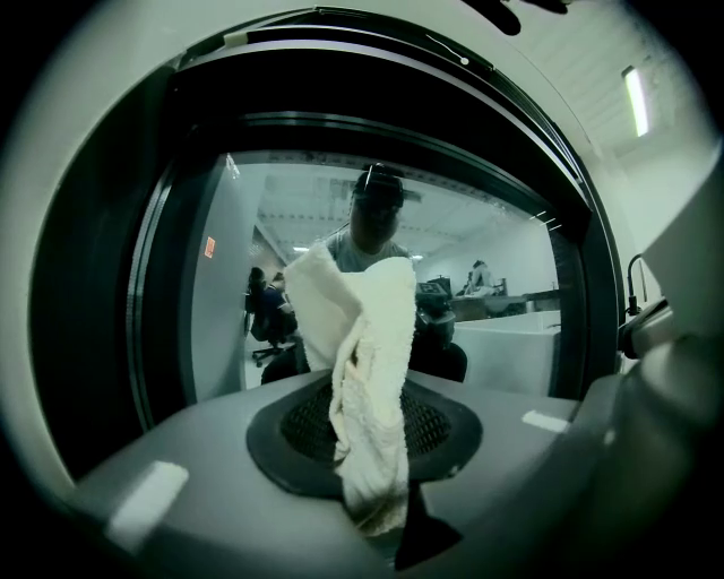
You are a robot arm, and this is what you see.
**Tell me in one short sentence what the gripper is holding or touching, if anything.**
The gripper seems to be holding a white cloth.

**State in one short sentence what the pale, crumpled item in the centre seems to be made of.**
It seems to be made of soft, fluffy fabric, like terry towelling.

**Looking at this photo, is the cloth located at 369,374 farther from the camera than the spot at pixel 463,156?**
no

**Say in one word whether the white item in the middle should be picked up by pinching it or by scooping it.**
Pinching

